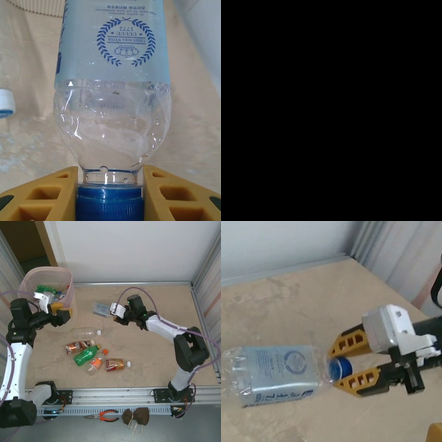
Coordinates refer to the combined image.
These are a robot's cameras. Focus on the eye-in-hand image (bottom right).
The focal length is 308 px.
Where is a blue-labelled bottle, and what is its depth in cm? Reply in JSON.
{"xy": [270, 376], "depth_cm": 31.6}
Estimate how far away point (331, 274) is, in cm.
84.6
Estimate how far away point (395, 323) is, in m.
0.285
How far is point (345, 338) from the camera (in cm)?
37.2
